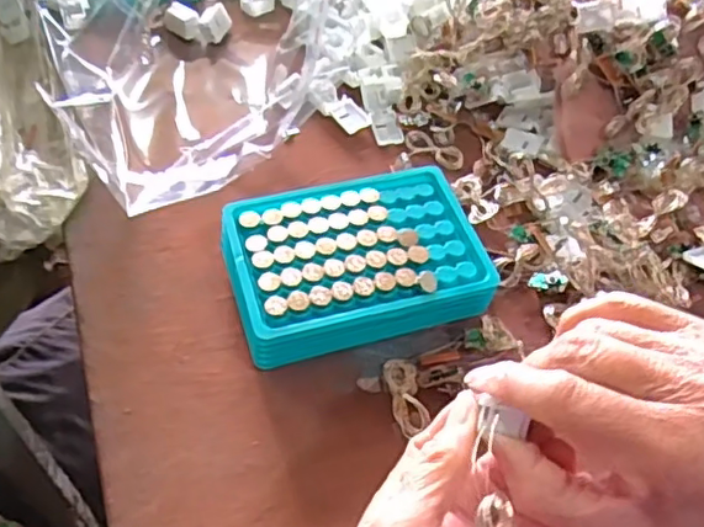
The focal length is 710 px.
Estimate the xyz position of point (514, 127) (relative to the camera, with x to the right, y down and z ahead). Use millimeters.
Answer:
(114, -96, 500)

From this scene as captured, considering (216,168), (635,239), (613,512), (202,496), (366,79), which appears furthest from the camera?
(366,79)

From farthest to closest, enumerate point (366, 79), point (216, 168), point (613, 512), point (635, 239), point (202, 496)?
point (366, 79) > point (216, 168) > point (635, 239) > point (202, 496) > point (613, 512)

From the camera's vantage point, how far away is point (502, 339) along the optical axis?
0.371 metres

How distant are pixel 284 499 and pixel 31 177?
26.5 cm

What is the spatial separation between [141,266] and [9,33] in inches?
10.11

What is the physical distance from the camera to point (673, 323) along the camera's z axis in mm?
254

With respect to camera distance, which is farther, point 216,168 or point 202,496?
point 216,168

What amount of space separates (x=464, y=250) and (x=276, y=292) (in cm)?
10.6

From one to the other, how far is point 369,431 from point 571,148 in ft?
0.773

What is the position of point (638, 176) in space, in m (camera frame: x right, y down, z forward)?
(0.180, -0.055, 0.450)

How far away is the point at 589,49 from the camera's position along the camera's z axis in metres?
0.476

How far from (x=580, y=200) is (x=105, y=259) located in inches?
11.48

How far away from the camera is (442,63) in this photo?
0.509 m

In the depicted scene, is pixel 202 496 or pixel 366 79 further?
pixel 366 79

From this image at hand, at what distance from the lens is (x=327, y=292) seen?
36.3 cm

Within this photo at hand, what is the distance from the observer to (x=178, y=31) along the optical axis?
0.561m

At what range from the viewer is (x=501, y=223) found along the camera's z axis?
44.8cm

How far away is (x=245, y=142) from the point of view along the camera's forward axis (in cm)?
47.9

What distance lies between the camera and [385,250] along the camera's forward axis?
15.04 inches

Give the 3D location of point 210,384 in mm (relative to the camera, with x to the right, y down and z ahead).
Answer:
(-74, 63, 370)

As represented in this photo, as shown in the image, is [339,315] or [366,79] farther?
[366,79]

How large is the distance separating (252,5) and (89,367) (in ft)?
1.136
